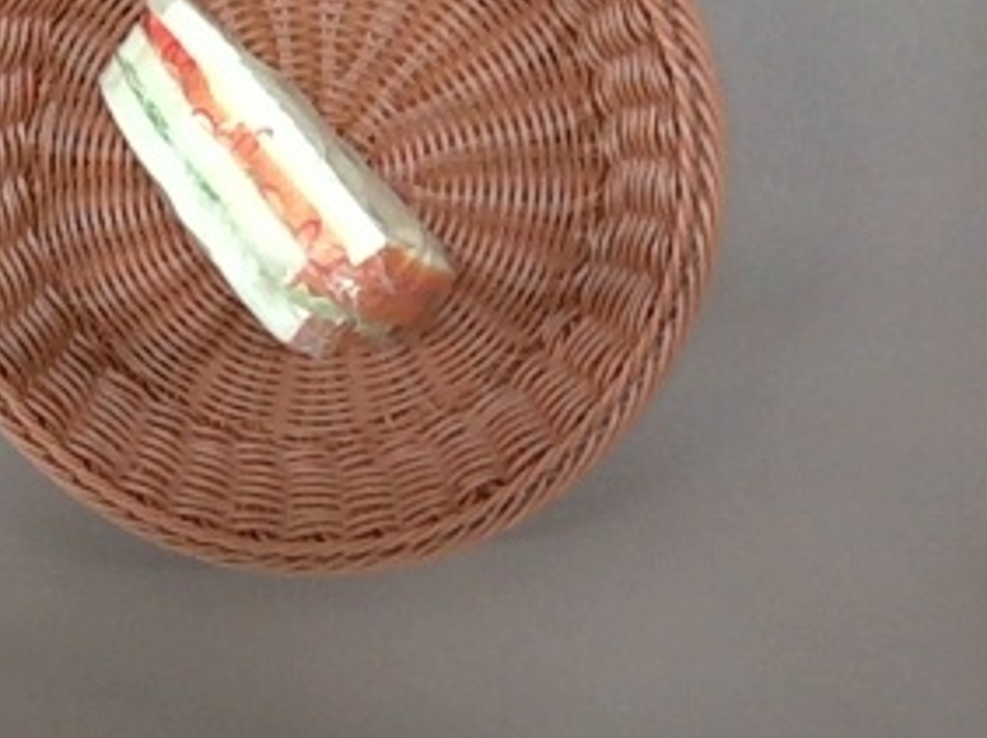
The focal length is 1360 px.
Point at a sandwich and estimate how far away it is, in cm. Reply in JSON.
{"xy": [267, 183], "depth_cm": 43.1}
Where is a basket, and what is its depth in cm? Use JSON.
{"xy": [50, 348], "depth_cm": 52.7}
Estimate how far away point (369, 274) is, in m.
0.418
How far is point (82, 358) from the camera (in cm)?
53.7
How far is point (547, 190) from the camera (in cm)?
52.2
